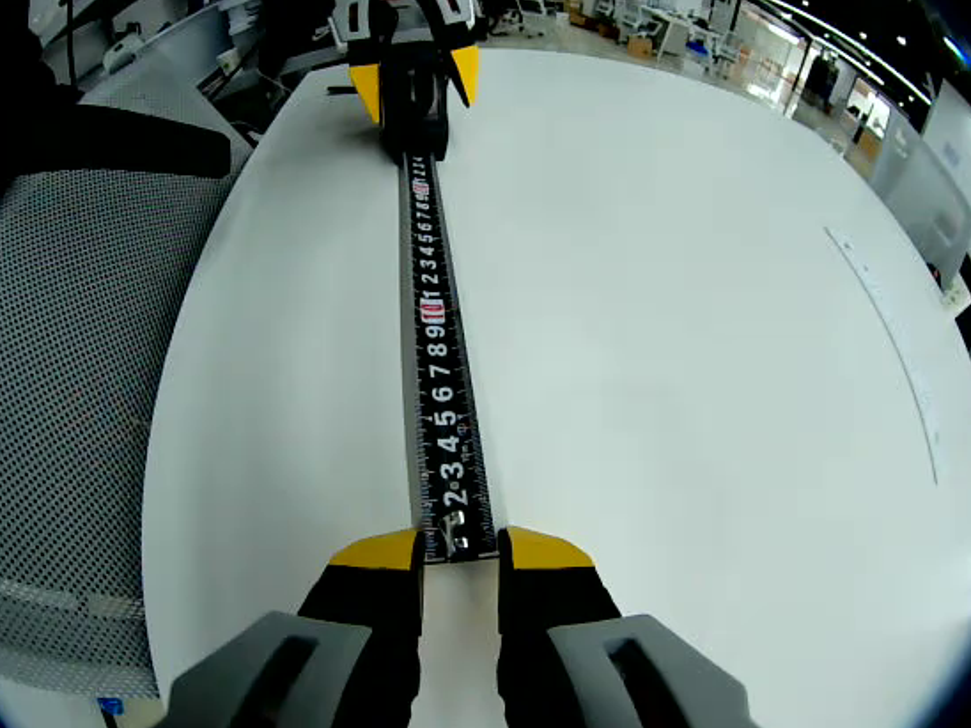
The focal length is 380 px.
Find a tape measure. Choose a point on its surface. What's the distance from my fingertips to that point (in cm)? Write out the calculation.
Where the fingertips would meet: pixel (473, 514), depth ≈ 12.5 cm
Tape measure: pixel (454, 512), depth ≈ 12.1 cm
Ahead = object depth - fingertip depth = 12.1 - 12.5 = -0.4 cm
Right of the fingertips ≈ -0.7 cm
Down from the fingertips ≈ -0.3 cm
Total distance = √(ahead² + right² + down²) = √((-0.4)² + (-0.7)² + (-0.3)²) = 0.9 cm
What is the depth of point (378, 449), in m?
0.14
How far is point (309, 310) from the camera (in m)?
0.18
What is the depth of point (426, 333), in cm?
16.6
